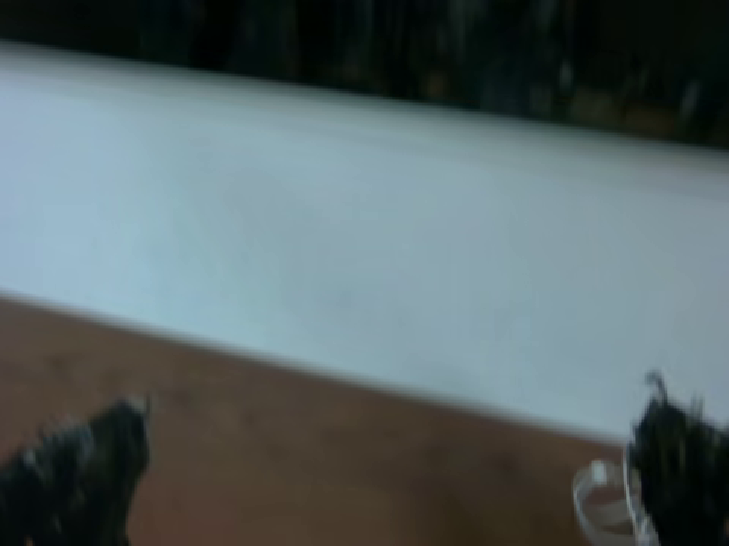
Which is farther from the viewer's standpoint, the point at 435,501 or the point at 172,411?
the point at 172,411

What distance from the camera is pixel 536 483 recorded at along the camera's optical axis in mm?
594

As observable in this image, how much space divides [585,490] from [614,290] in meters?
0.25

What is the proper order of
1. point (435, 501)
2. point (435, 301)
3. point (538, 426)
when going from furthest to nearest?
point (538, 426)
point (435, 301)
point (435, 501)

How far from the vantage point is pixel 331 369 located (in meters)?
0.72

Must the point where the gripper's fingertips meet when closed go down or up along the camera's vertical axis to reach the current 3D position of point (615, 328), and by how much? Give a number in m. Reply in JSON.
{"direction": "down", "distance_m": 0.032}

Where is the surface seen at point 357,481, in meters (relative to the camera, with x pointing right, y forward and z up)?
(-0.008, 0.578, -0.245)

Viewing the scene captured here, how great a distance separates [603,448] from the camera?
647mm

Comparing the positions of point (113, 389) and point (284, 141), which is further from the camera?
point (113, 389)

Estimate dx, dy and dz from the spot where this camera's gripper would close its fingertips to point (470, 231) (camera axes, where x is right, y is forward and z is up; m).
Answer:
(0.119, 0.470, 0.083)

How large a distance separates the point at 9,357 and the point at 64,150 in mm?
306

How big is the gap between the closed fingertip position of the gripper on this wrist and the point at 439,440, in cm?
58.3

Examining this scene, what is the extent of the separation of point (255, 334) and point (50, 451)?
0.66 meters

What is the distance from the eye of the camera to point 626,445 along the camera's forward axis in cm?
65.5

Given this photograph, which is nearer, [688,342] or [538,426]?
[688,342]

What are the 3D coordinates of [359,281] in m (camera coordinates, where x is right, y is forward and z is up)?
(-0.006, 0.637, -0.011)

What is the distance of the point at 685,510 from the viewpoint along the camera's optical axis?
74 millimetres

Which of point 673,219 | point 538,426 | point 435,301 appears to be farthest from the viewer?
point 538,426

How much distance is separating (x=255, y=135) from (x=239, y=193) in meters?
0.08

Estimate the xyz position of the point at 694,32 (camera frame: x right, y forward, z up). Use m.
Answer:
(0.320, 0.463, 0.233)

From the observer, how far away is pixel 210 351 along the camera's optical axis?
75.2cm

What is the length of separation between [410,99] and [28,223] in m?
0.59

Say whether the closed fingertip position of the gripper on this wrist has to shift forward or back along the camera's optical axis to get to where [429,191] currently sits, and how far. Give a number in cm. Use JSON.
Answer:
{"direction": "forward", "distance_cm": 46.0}

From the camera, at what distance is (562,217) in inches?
20.92

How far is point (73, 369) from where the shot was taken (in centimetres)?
69.7

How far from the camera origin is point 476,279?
1.950ft

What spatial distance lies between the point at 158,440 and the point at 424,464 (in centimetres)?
32.6
